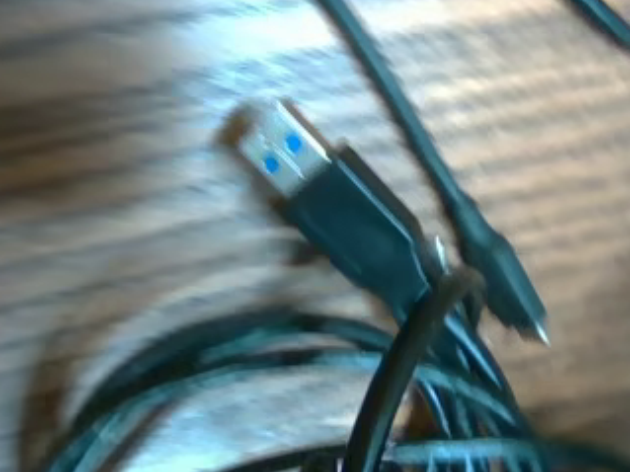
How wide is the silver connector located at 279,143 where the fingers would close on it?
19 millimetres
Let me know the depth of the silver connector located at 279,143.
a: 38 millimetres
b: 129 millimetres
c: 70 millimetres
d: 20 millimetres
b
